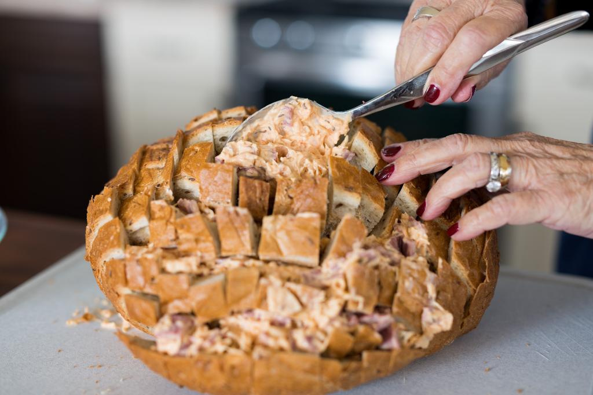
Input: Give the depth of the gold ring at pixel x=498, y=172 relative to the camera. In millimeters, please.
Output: 507
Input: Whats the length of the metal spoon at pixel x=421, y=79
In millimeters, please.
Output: 216
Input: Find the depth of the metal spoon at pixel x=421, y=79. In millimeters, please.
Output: 540
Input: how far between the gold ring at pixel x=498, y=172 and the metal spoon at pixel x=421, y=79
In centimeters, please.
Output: 7.4
